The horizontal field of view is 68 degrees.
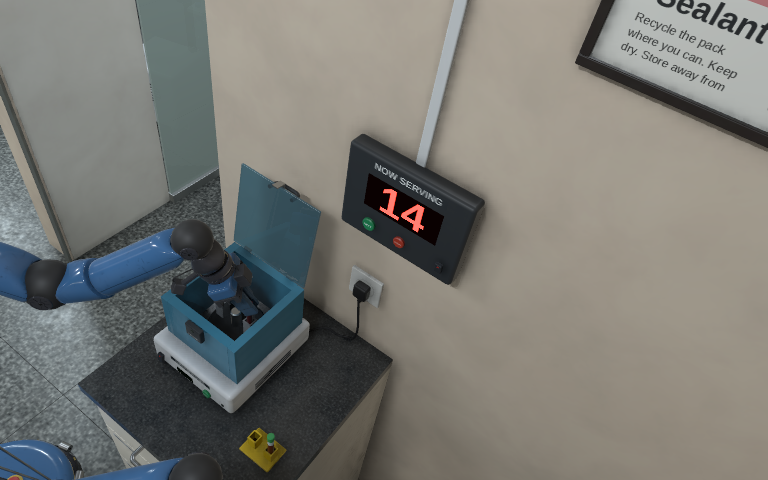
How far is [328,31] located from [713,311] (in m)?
0.732

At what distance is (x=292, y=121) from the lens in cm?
111.8

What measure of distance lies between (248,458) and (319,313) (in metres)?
0.399

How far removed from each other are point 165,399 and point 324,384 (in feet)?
1.143

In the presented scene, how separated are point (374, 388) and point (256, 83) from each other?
75.4 centimetres

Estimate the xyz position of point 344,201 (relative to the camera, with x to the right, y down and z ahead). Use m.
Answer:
(-0.077, -0.075, 1.098)

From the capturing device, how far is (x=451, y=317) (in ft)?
3.829

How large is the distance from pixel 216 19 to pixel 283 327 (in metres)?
0.644

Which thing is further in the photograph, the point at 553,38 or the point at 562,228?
the point at 562,228

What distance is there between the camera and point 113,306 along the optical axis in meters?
2.368

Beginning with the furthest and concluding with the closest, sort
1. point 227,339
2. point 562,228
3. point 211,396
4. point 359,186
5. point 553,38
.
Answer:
point 211,396 > point 227,339 > point 359,186 > point 562,228 > point 553,38

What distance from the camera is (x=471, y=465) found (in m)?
1.452

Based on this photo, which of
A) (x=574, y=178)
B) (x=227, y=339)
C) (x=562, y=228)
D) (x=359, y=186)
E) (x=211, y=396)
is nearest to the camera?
(x=574, y=178)

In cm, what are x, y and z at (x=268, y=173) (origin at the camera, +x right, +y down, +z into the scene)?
(-25.7, -14.8, 126.3)

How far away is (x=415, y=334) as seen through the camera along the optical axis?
1.275 m

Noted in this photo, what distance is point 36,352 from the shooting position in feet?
7.153

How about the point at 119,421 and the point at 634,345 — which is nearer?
the point at 634,345

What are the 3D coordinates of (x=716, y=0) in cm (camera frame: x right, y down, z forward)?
(35.2, -25.4, 60.0)

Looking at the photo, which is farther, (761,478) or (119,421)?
(119,421)

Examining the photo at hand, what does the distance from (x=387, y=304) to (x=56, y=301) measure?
66.2 cm

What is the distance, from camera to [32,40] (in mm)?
1859

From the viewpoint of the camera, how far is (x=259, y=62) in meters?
1.079

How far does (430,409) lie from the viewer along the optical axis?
141.7cm
